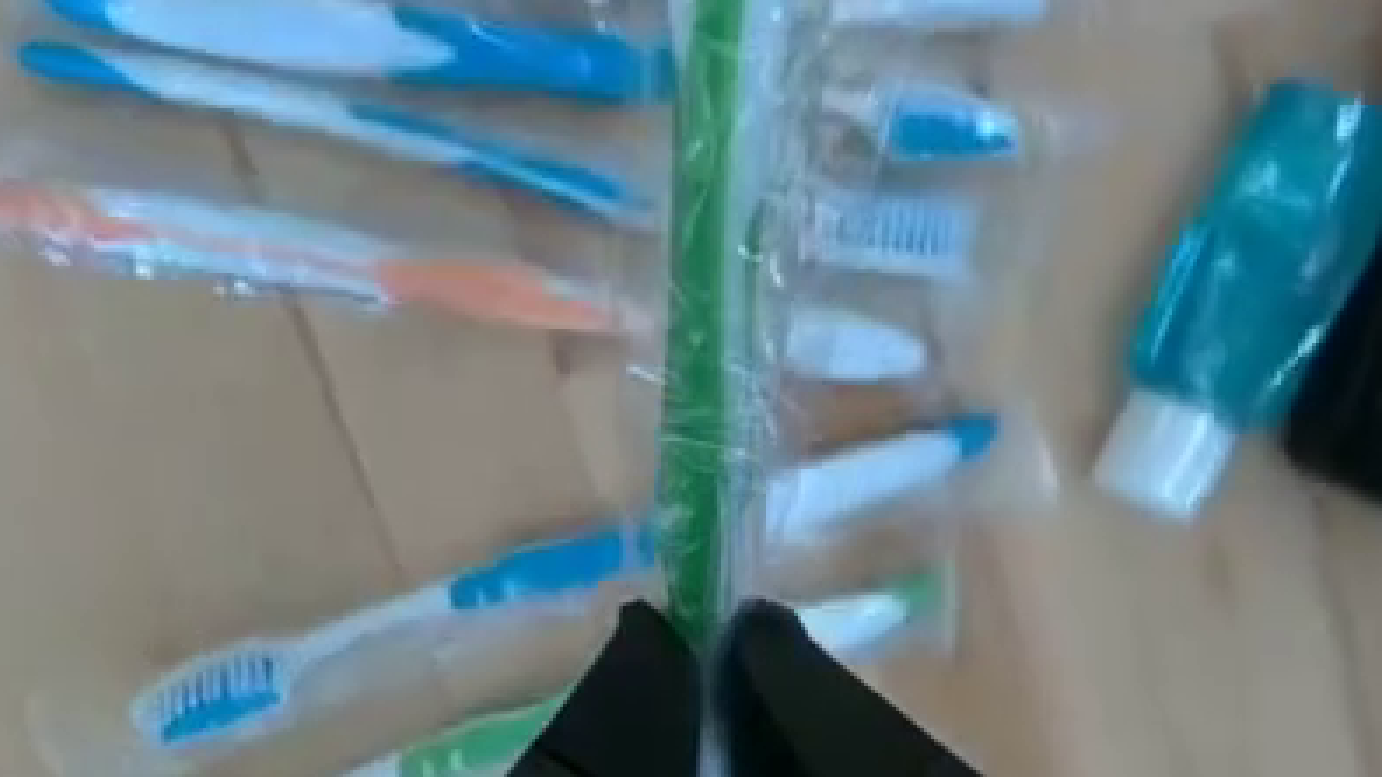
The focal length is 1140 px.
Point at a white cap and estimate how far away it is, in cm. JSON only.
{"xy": [1166, 456], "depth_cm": 23.2}
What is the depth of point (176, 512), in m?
0.226
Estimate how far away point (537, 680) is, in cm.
24.0
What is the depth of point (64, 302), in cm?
21.8
